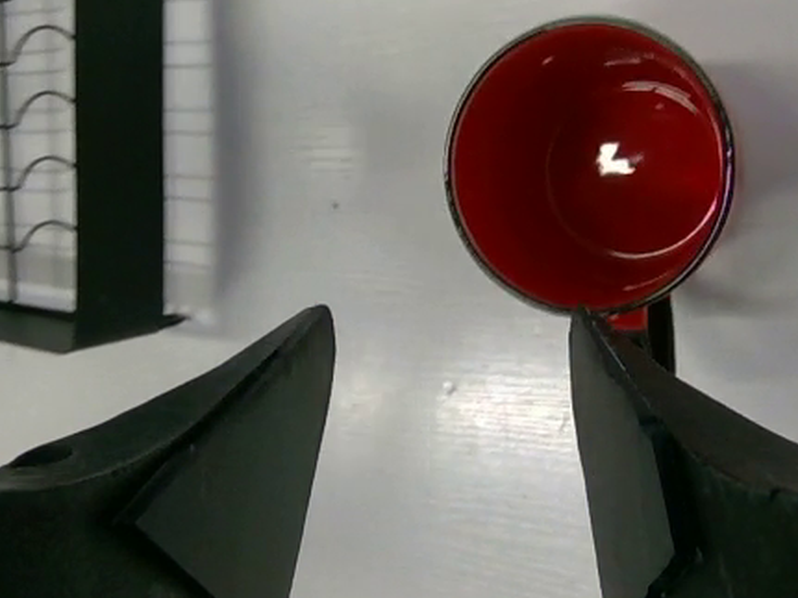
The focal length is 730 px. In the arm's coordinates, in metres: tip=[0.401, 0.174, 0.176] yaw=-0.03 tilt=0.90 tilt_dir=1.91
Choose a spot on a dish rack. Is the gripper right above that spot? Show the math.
Dish rack: pixel (17, 208)
Going straight down, the gripper lands at: (594, 275)
Error right in the picture ~ -0.349 m
Error up in the picture ~ 0.020 m
Picture right, in the arm's axes = (cos(yaw), sin(yaw)) = (cos(-0.03), sin(-0.03)) = (1.000, -0.030)
Picture up, in the arm's axes = (-sin(yaw), cos(yaw)) = (0.030, 1.000)
Move = error right * picture right + error up * picture up = -0.349 * (1.000, -0.030) + 0.020 * (0.030, 1.000) = (-0.348, 0.030) m
Goal = tip + move = (0.401, 0.174) + (-0.348, 0.030) = (0.053, 0.204) m
Length of the move = sqrt((-0.348)**2 + 0.030**2) = 0.349 m
Lined up (within 0.02 m)? 0.349 >= 0.02, so no
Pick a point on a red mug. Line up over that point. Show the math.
Red mug: pixel (589, 143)
Going straight down, the gripper lands at: (594, 275)
Error right in the picture ~ -0.013 m
Error up in the picture ~ 0.049 m
Picture right, in the arm's axes = (cos(yaw), sin(yaw)) = (cos(-0.03), sin(-0.03)) = (1.000, -0.030)
Picture up, in the arm's axes = (-sin(yaw), cos(yaw)) = (0.030, 1.000)
Move = error right * picture right + error up * picture up = -0.013 * (1.000, -0.030) + 0.049 * (0.030, 1.000) = (-0.012, 0.049) m
Goal = tip + move = (0.401, 0.174) + (-0.012, 0.049) = (0.389, 0.223) m
Length of the move = sqrt((-0.012)**2 + 0.049**2) = 0.050 m
Lined up before moving (within 0.02 m)? 0.050 >= 0.02, so no
